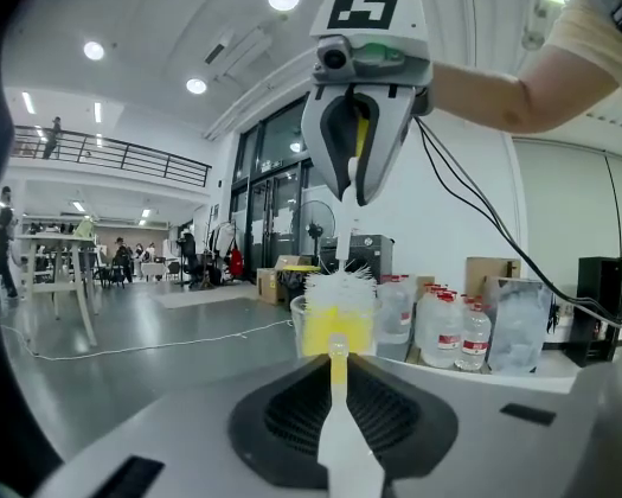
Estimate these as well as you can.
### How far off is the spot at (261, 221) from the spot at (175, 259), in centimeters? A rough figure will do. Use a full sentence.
The distance separating the spot at (175, 259) and the spot at (261, 221) is roughly 413 cm.

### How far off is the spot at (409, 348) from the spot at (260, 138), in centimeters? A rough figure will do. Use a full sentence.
The distance separating the spot at (260, 138) and the spot at (409, 348) is roughly 539 cm.

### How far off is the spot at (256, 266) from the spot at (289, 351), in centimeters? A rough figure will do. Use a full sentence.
The distance separating the spot at (289, 351) and the spot at (256, 266) is roughly 310 cm.

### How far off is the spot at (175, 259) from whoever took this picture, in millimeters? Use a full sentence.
In camera coordinates, the spot at (175, 259) has a depth of 5677 mm.

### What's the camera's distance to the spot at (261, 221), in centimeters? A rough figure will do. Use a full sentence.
Along the camera's viewing axis, the spot at (261, 221) is 401 cm out.

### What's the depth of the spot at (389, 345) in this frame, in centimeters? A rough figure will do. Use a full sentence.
The spot at (389, 345) sits 114 cm from the camera.

